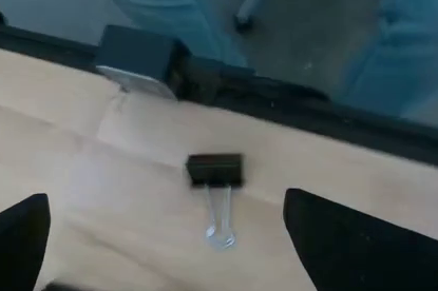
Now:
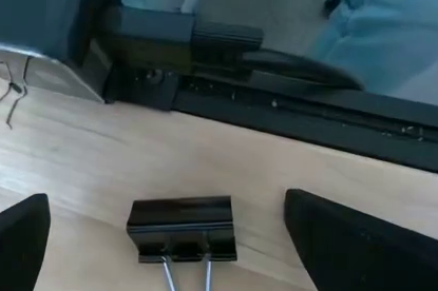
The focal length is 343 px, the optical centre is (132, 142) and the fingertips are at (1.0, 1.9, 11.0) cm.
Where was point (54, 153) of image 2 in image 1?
[144, 127]
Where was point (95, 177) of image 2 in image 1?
[167, 141]
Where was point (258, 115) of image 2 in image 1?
[261, 110]
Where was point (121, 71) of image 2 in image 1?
[186, 83]
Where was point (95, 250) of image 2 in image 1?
[164, 182]
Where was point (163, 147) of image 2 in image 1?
[206, 125]
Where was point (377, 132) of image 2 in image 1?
[329, 122]
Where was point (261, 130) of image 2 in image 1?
[262, 118]
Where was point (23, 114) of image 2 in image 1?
[127, 104]
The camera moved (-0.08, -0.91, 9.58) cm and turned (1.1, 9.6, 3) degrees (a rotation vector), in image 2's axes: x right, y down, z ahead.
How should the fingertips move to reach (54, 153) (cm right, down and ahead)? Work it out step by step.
Match in image 1: (144, 127)
Lens distortion: small
Corrected for the turn = (144, 127) rotated by (-1.1, -9.6, -3) degrees = (86, 134)
Disparity in x = 86 - 54 = 32 px
Pixels from centre = 86 - 132 = -46 px
Depth = (focal length · move right - pixels from centre · move ahead) / disparity = (343 · (-0.08) - (-46) · 9.58) / 32 = (-27.44 - (-440.68)) / 32 = 413.24 / 32 = 12.9 cm
Right of the camera = (x - centre x) · depth / focal length = (54 - 132) · 12.9 / 343 = -2.9 cm
Down from the camera = (y - centre y) · depth / focal length = (153 - 142) · 12.9 / 343 = 0.4 cm
From the fingertips = (right, down, depth) - fingertips = (-2.9, 0.4, 12.9) - (1.0, 1.9, 11.0) = (-3.9, -1.5, 1.9) cm
Between the fingers? no
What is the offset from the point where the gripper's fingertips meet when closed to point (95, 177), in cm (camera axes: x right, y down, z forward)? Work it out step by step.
Match in image 1: (167, 141)
Lens distortion: small
Corrected for the turn = (167, 141) rotated by (-1.1, -9.6, -3) degrees = (109, 147)
Disparity in y = 147 - 177 = -30 px
Pixels from centre = 147 - 142 = 5 px
Depth = (focal length · move down - pixels from centre · move ahead) / disparity = (343 · (-0.91) - 5 · 9.58) / (-30) = (-312.13 - 47.9) / (-30) = -360.03 / (-30) = 12.0 cm
Right of the camera = (x - centre x) · depth / focal length = (95 - 132) · 12.0 / 343 = -1.3 cm
Down from the camera = (y - centre y) · depth / focal length = (177 - 142) · 12.0 / 343 = 1.2 cm
From the fingertips = (right, down, depth) - fingertips = (-1.3, 1.2, 12.0) - (1.0, 1.9, 11.0) = (-2.3, -0.7, 1.0) cm
Between the fingers? maybe
